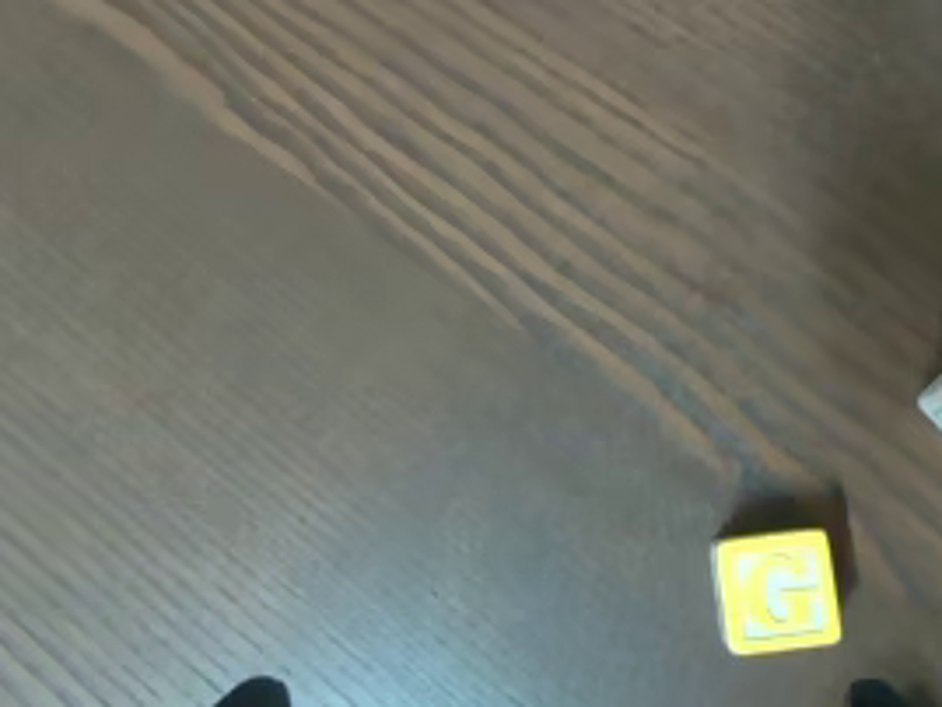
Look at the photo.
[request] How broad is the yellow cube seen at column 772, row 582 (m)? Roughly is fine. Digits only.
[reply] 0.03
